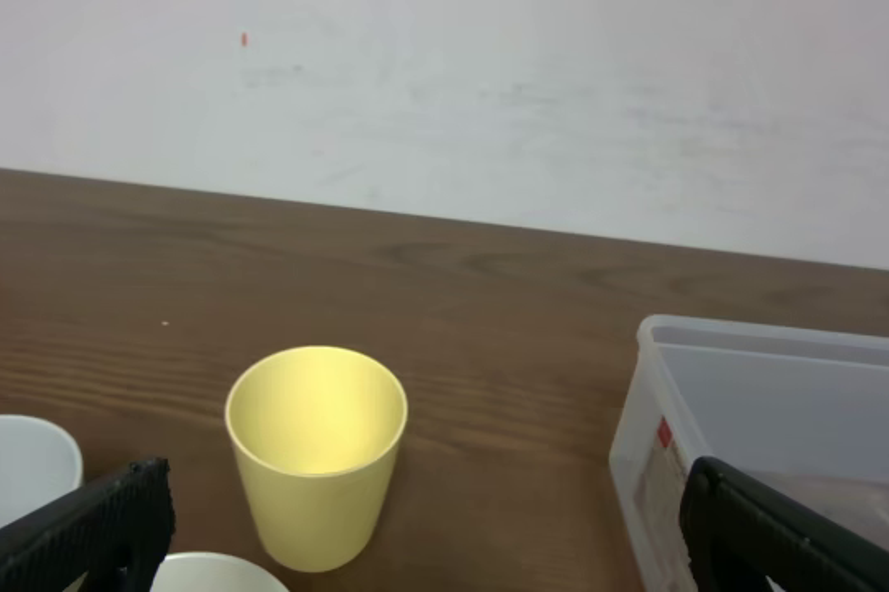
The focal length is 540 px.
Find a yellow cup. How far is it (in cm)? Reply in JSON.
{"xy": [315, 403], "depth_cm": 26.2}
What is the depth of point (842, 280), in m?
0.589
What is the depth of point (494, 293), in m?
0.481
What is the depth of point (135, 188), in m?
0.595
